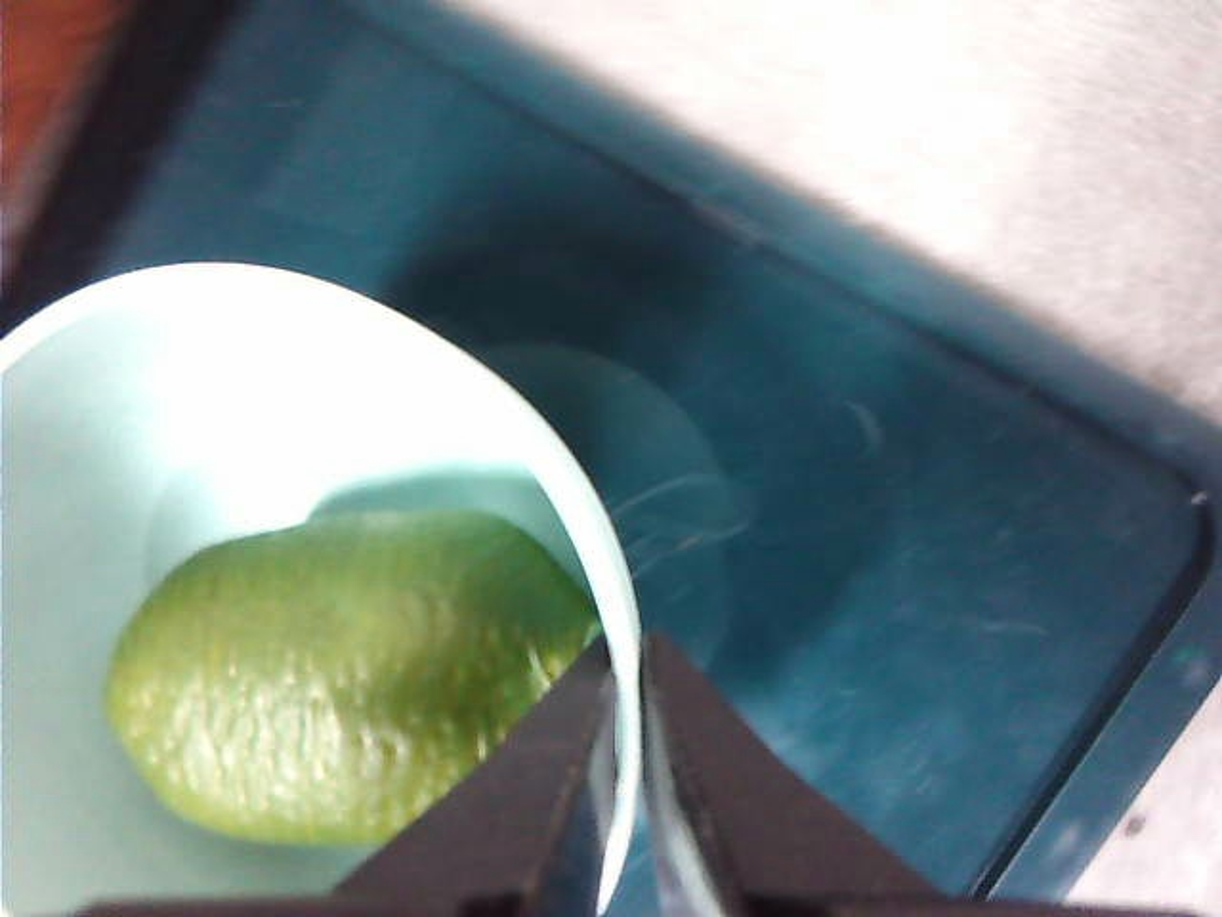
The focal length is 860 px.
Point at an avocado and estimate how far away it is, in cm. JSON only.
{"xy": [346, 669], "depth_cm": 11.9}
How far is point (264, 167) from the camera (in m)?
0.192
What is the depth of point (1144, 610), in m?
0.162
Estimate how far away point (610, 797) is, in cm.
10.6
